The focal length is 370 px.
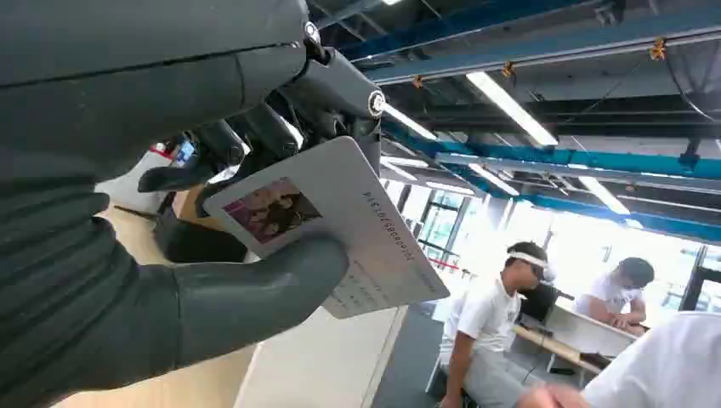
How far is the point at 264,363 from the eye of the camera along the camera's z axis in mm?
422
